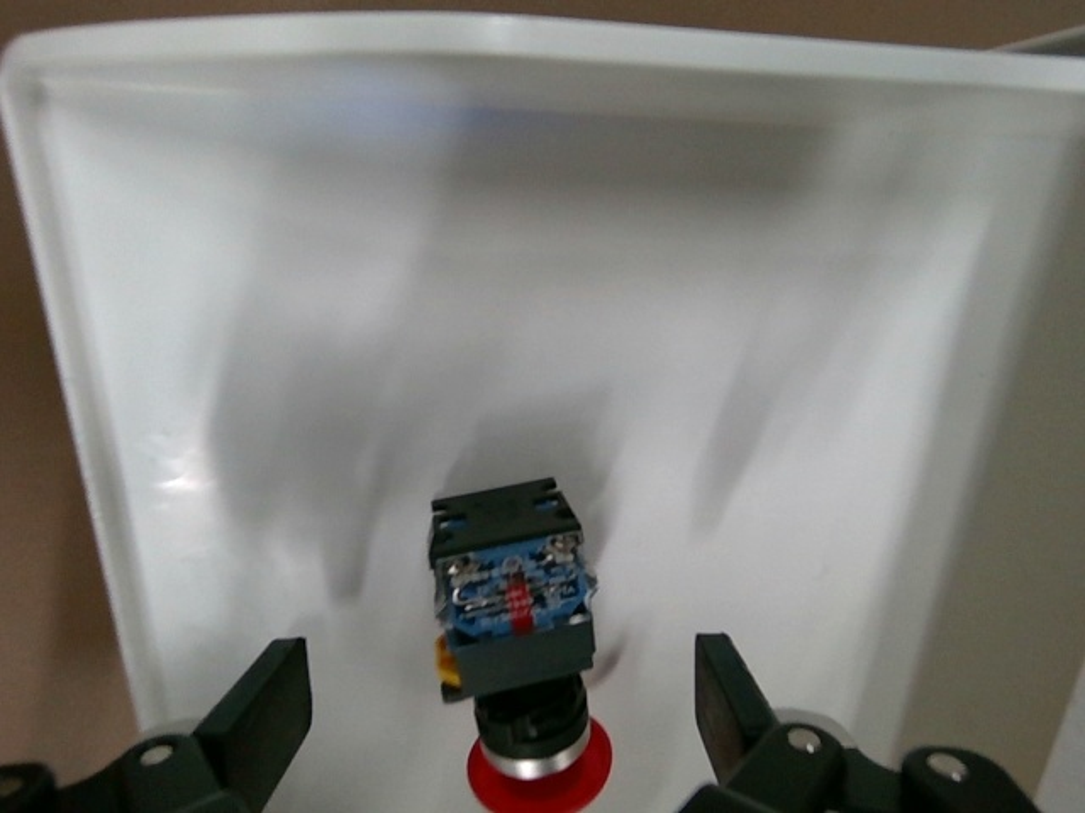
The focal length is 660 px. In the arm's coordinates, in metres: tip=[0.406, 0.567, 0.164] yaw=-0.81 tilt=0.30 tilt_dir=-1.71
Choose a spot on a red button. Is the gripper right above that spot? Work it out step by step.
Red button: pixel (521, 625)
Going straight down, the gripper lands at: (502, 647)
Error right in the image: about 0.003 m
Error up in the image: about 0.016 m
Image right, in the arm's axes = (cos(yaw), sin(yaw)) = (cos(-0.81), sin(-0.81)) = (0.689, -0.724)
Image up, in the arm's axes = (-sin(yaw), cos(yaw)) = (0.724, 0.689)
Move = error right * image right + error up * image up = 0.003 * (0.689, -0.724) + 0.016 * (0.724, 0.689) = (0.014, 0.009) m
Target = tip + move = (0.406, 0.567) + (0.014, 0.009) = (0.420, 0.576) m
Distance to move = sqrt(0.014^2 + 0.009^2) = 0.017 m
Lined up (within 0.02 m)? 0.017 < 0.02, so yes
